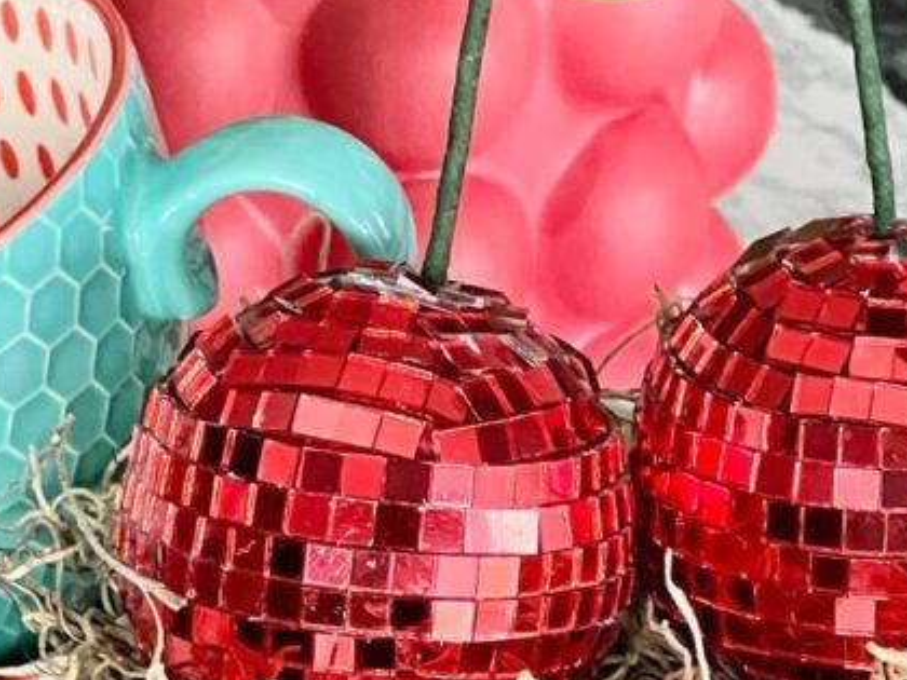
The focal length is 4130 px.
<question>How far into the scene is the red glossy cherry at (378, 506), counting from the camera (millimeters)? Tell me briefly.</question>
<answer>The depth of the red glossy cherry at (378, 506) is 548 mm.</answer>
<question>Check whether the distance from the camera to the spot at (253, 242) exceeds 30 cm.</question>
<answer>yes</answer>
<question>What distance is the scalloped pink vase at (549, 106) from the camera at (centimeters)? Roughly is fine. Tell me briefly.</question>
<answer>The camera is separated from the scalloped pink vase at (549, 106) by 76 cm.</answer>
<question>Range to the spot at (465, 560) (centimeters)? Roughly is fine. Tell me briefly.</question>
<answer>Along the camera's viewing axis, the spot at (465, 560) is 55 cm out.</answer>
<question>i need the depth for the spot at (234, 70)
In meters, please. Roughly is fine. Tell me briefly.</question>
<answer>Measured from the camera, the spot at (234, 70) is 0.73 m away.</answer>
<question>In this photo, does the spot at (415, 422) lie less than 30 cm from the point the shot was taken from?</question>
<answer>no</answer>
